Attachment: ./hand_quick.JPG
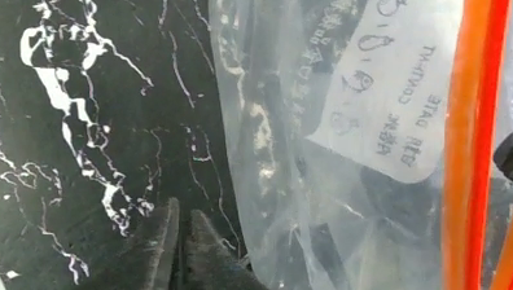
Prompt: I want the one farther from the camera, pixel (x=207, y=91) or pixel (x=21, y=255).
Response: Pixel (x=207, y=91).

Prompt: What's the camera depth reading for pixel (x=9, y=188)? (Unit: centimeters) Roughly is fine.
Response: Approximately 28 centimetres.

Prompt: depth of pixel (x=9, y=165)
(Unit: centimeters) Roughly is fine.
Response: Approximately 28 centimetres.

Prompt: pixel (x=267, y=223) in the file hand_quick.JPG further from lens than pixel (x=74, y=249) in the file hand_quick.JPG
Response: Yes.

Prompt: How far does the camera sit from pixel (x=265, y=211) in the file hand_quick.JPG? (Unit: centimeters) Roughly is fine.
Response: Approximately 43 centimetres.

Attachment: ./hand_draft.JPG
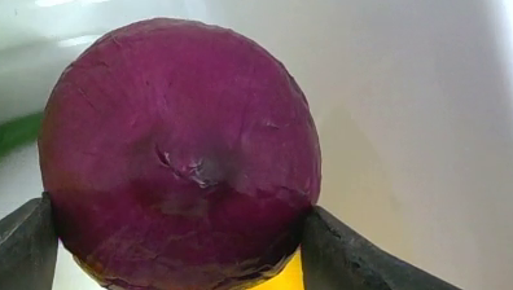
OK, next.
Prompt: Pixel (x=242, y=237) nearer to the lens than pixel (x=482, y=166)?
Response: Yes.

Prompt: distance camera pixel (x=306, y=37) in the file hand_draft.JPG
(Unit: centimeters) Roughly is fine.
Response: Approximately 20 centimetres.

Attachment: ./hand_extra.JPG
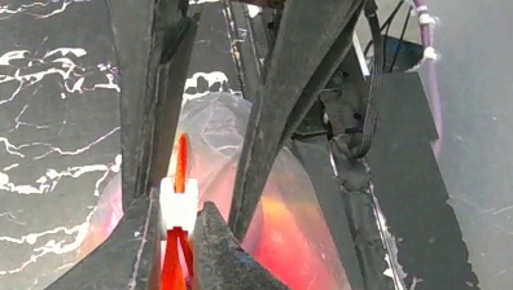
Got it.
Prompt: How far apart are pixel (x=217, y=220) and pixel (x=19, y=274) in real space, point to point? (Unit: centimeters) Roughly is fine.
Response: Approximately 31 centimetres.

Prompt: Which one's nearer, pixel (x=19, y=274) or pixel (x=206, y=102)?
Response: Pixel (x=19, y=274).

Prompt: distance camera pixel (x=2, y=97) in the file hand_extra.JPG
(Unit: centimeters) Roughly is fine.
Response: Approximately 45 centimetres.

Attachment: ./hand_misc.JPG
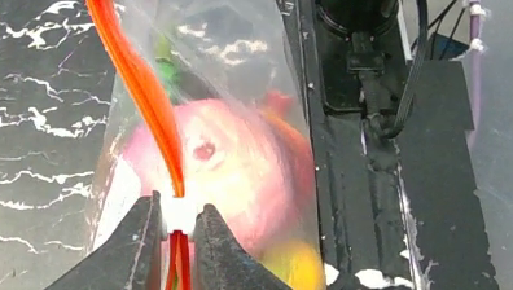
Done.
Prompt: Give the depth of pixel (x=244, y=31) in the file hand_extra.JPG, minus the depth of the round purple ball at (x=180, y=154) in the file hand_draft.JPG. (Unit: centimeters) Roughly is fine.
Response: 37 centimetres.

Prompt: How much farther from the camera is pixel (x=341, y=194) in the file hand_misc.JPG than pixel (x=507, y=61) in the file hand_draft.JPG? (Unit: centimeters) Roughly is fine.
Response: 29 centimetres.

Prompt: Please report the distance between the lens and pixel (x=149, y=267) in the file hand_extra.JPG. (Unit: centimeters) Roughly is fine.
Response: Approximately 10 centimetres.

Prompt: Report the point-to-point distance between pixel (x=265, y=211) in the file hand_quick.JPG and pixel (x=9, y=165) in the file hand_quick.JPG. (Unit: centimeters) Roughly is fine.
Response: Approximately 20 centimetres.

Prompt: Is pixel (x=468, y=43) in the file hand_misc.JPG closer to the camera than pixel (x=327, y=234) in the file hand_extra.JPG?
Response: No.

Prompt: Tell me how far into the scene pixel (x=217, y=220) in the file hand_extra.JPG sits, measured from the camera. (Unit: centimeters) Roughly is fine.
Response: Approximately 13 centimetres.

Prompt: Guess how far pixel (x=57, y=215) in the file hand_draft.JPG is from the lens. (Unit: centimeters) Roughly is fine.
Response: Approximately 13 centimetres.

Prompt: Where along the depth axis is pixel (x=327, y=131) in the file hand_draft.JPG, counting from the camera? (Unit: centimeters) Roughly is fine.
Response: Approximately 21 centimetres.

